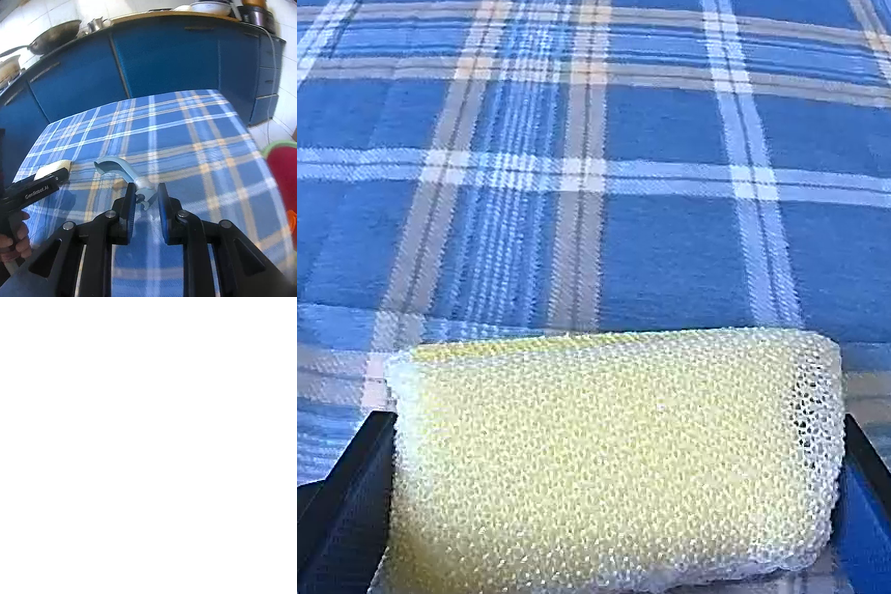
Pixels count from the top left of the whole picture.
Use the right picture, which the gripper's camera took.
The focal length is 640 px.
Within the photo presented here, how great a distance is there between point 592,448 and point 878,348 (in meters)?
0.08

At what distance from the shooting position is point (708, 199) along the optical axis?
0.551ft

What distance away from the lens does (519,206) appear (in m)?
0.17

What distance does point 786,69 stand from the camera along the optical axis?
0.21 m

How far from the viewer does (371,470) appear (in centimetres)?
9.6

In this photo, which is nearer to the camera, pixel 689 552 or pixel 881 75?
pixel 689 552

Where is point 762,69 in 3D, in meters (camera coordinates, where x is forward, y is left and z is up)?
(0.205, -0.058, 0.078)

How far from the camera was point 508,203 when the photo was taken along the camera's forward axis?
6.49 inches

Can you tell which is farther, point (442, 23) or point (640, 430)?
point (442, 23)

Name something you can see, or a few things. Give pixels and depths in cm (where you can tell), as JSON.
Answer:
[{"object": "yellow mesh-covered sponge", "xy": [613, 466]}, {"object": "table", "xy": [633, 187], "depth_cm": 17.0}]

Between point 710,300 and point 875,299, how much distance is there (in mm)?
44

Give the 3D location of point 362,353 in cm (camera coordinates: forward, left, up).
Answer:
(13.7, 5.2, -1.3)

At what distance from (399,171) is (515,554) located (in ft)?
0.37

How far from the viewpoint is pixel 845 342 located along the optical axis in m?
0.14

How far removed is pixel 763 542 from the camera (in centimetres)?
9.9

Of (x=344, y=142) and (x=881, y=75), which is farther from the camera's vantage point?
(x=881, y=75)

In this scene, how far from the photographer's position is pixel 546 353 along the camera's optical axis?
0.12 metres
